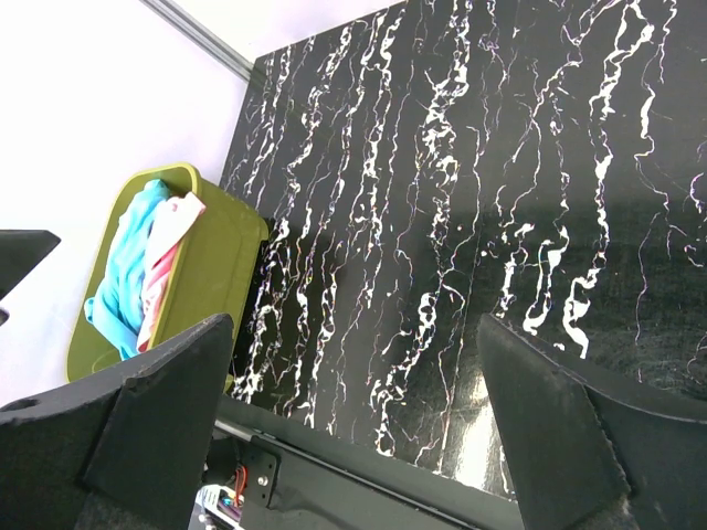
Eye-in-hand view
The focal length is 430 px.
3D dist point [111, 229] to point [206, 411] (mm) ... 777
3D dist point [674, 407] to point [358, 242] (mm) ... 571
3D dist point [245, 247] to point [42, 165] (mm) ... 361
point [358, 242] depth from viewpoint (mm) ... 636
